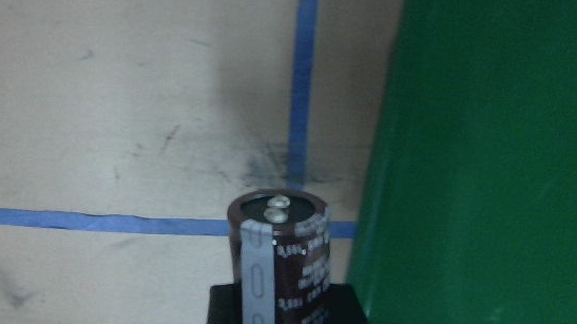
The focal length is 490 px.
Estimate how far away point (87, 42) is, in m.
0.256
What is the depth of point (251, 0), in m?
0.247
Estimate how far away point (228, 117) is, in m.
0.263
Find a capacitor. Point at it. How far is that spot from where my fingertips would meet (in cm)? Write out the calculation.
Where the fingertips would meet: pixel (280, 315), depth ≈ 16.0 cm
Capacitor: pixel (280, 249), depth ≈ 13.3 cm
Forward = object depth − fingertip depth = 13.3 − 16.0 = -2.7 cm
Right of the fingertips ≈ -0.2 cm
Down from the fingertips ≈ -2.8 cm
Distance = √(forward² + right² + down²) = √((-2.7)² + (-0.2)² + (-2.8)²) = 3.9 cm
